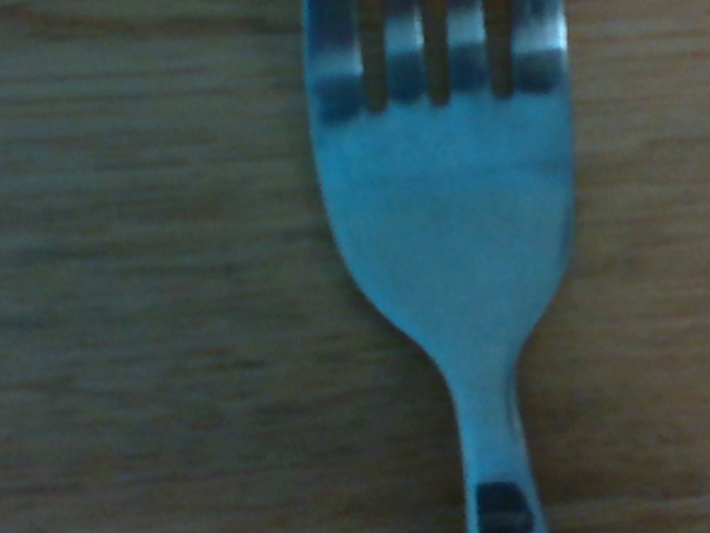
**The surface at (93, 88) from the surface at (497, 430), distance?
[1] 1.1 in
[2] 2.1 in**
[2] 2.1 in

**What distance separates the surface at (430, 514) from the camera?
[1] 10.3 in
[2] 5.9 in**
[2] 5.9 in

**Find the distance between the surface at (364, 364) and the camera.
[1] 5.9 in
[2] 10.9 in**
[1] 5.9 in

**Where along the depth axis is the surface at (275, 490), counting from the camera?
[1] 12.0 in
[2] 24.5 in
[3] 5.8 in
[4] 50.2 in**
[3] 5.8 in

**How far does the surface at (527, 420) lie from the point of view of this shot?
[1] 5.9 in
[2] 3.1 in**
[1] 5.9 in

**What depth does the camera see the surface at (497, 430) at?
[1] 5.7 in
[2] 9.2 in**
[1] 5.7 in

